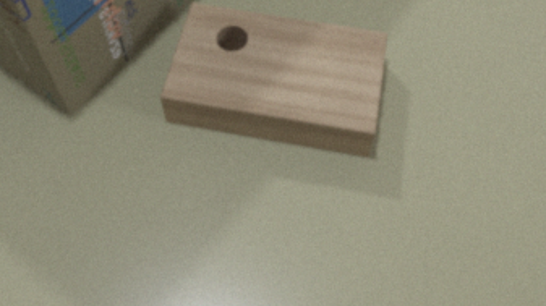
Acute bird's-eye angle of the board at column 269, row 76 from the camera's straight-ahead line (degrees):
80
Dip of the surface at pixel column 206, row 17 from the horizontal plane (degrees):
0
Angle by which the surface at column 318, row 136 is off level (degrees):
90
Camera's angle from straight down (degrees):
27
